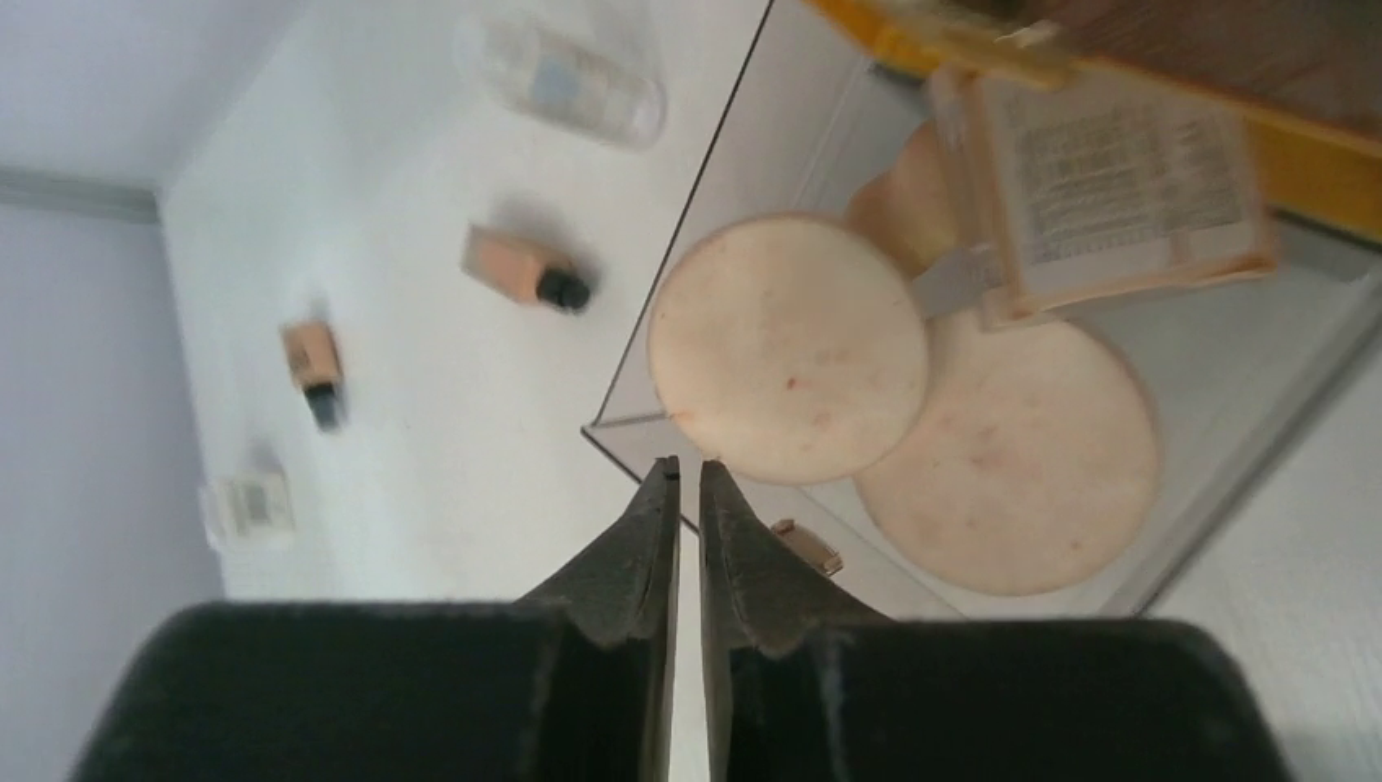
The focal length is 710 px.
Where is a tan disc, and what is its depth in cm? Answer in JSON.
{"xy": [789, 333], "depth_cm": 20.5}
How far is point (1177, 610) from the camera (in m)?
0.26
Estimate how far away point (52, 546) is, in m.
0.71
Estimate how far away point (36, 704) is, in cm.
66.7
